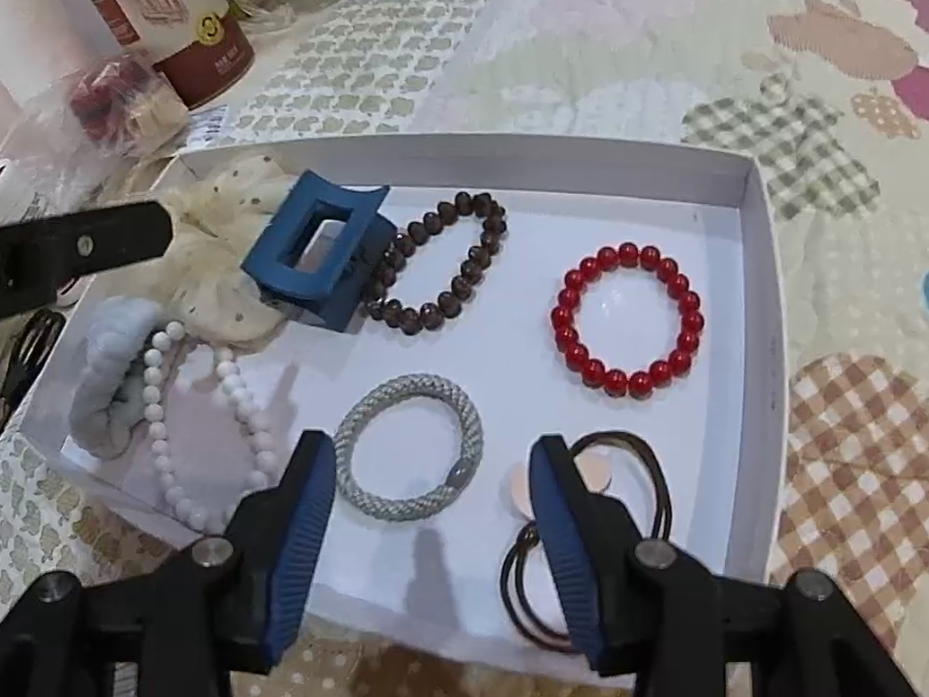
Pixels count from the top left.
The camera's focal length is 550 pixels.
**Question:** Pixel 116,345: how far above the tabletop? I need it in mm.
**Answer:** 40

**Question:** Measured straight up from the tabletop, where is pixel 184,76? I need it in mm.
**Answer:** 30

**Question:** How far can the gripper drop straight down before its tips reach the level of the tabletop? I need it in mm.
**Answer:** 72

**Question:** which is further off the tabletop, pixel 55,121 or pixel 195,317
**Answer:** pixel 55,121

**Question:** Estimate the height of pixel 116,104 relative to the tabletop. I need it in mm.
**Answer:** 62

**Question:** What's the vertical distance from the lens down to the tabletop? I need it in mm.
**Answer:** 195

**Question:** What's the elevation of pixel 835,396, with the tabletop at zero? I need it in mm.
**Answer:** 0

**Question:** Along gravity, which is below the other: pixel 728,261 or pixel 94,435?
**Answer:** pixel 728,261

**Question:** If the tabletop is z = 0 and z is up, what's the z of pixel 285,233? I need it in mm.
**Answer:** 38

